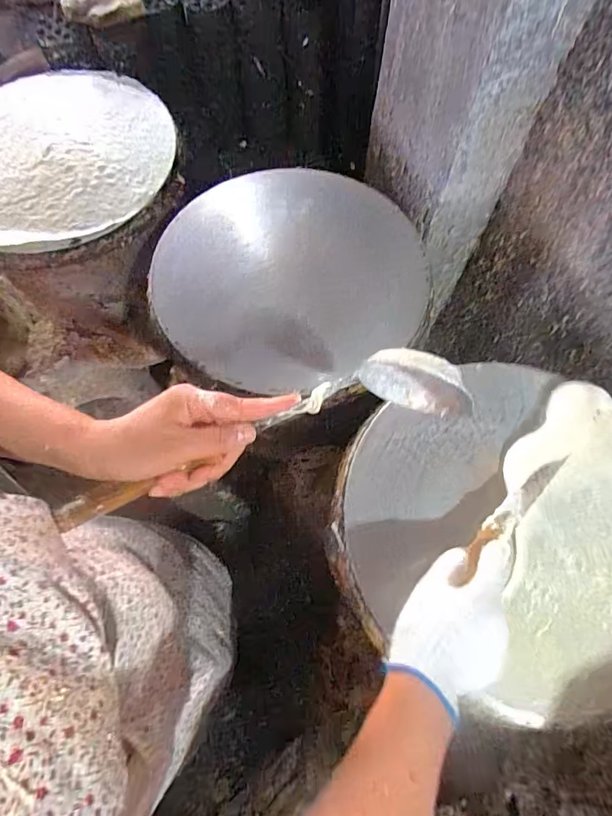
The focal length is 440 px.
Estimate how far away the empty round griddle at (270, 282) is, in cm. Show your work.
Edge pixels: (147, 284), (429, 284)
Actual size ≈ 40.8 cm
Size in pixels = 429 − 147 = 282 px
Distance = focal length × actual size ÷ size in pixels = 440 × 40.8 ÷ 282 = 63.7 cm
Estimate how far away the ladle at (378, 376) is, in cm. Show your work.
Edge pixels: (54, 510), (466, 388)
Actual size ≈ 33.7 cm
Size in pixels = √((466 − 54)² + (510 − 388)²) = 430 px
Distance = focal length × actual size ÷ size in pixels = 440 × 33.7 ÷ 430 = 34.5 cm
